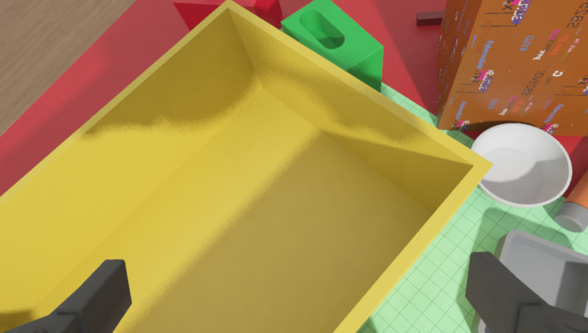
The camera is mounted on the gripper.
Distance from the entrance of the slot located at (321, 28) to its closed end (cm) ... 2.0
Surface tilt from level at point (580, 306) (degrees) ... 90
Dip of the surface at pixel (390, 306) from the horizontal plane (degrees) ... 0
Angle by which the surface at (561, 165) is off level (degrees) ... 75
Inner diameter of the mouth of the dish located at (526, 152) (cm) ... 5.8
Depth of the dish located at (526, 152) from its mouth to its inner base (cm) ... 2.0
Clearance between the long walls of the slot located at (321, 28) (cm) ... 1.7
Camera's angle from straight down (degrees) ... 26
